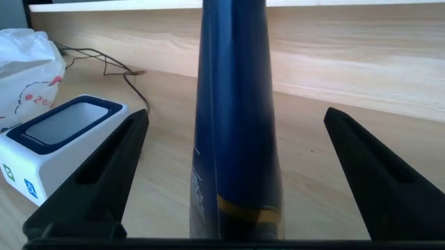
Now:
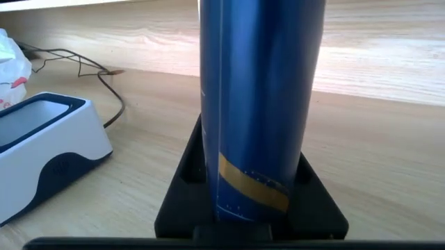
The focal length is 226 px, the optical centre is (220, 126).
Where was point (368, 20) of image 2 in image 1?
[387, 38]
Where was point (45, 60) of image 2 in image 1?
[74, 59]
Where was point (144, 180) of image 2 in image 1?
[171, 180]
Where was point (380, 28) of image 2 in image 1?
[399, 45]
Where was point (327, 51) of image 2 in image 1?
[345, 65]
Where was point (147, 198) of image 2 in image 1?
[173, 195]
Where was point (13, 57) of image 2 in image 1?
[53, 58]
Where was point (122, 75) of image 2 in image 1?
[144, 75]
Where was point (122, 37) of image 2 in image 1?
[146, 39]
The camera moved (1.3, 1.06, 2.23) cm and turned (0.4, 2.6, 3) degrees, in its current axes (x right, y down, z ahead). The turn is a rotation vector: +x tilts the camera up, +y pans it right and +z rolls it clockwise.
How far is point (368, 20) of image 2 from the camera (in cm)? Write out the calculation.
In image 1: (387, 38)
Lens distortion: small
Without the rotation = (387, 38) rotated by (-0.4, -2.6, -3) degrees = (367, 34)
Disparity in y = 34 - 20 = 14 px
Pixels from centre = 34 - 126 = -92 px
Depth = (focal length * move down - pixels from centre * move ahead) / disparity = (226 * 1.06 - (-92) * 2.23) / 14 = (239.56 - (-205.16)) / 14 = 444.72 / 14 = 31.8 cm
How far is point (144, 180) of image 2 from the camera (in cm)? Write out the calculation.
In image 1: (171, 180)
Lens distortion: small
Without the rotation = (171, 180) rotated by (-0.4, -2.6, -3) degrees = (163, 185)
Disparity in x = 163 - 144 = 19 px
Pixels from centre = 163 - 220 = -57 px
Depth = (focal length * move right - pixels from centre * move ahead) / disparity = (226 * 1.3 - (-57) * 2.23) / 19 = (293.8 - (-127.11)) / 19 = 420.91 / 19 = 22.2 cm
